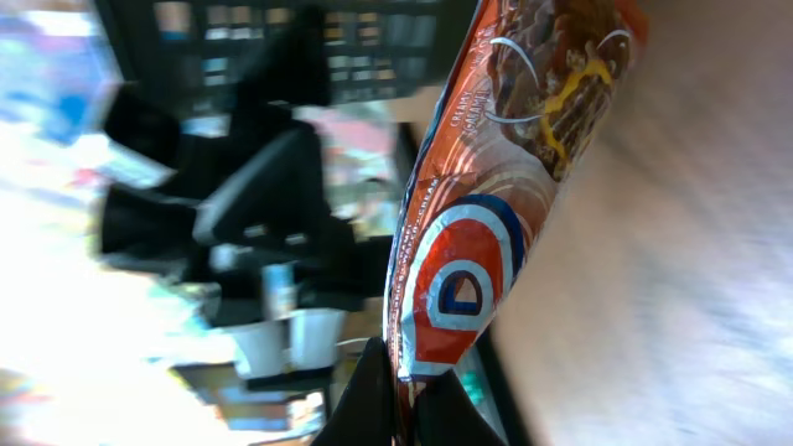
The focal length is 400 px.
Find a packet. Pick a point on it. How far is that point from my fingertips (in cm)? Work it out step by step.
Where the fingertips would meet: at (392, 368), depth: about 9.5 cm
Packet: at (549, 48), depth: about 7.5 cm
Ahead = object depth - fingertip depth = 7.5 - 9.5 = -2.0 cm
Right of the fingertips: about 3.0 cm
Down from the fingertips: about -6.7 cm
Straight-line distance = sqrt(ahead^2 + right^2 + down^2) = sqrt((-2.0)^2 + 3.0^2 + (-6.7)^2) = 7.6 cm
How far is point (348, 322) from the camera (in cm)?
40.0
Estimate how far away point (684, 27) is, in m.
0.17
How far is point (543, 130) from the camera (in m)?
0.07
